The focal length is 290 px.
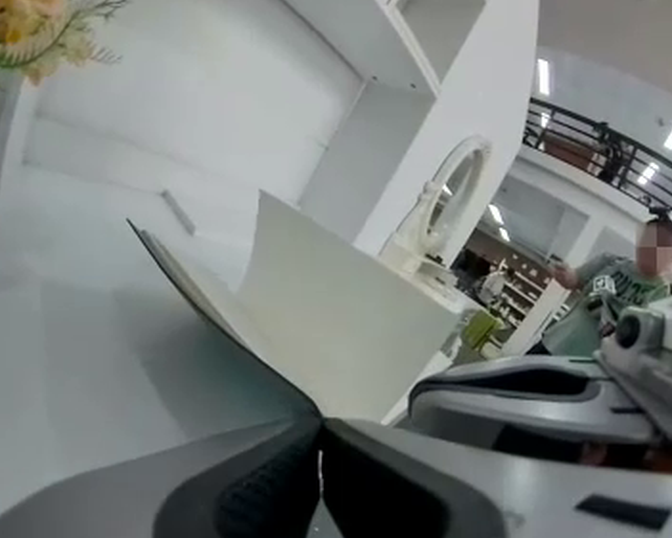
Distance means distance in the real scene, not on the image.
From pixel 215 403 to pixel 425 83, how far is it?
2.436 ft

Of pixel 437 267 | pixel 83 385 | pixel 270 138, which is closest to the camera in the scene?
pixel 83 385

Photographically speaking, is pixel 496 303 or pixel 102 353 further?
pixel 496 303

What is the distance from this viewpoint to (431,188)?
4.511 feet

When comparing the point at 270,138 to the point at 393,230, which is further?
the point at 393,230

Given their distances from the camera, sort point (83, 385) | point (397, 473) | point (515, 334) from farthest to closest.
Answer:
point (515, 334), point (83, 385), point (397, 473)

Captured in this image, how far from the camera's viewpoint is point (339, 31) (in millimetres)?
551

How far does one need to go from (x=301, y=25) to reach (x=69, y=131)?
1.781 ft

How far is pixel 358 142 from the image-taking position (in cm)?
77.1

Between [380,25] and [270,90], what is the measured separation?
0.29 m

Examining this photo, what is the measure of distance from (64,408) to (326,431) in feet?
0.54

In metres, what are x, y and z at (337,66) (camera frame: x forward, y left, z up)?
(0.691, -0.011, 0.548)

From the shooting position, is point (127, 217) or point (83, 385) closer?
point (83, 385)

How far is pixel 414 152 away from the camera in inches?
28.66

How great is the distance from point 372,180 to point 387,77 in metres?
0.28

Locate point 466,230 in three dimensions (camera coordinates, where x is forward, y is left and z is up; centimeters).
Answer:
(208.6, -98.1, 29.1)

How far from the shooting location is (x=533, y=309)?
3357mm

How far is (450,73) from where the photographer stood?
629 mm

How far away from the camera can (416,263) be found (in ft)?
4.60

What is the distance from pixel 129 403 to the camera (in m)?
0.15

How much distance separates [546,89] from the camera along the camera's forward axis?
4109 millimetres

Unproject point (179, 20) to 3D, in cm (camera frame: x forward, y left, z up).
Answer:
(40.0, 28.5, 47.1)

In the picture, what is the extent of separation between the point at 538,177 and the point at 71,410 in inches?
186.66
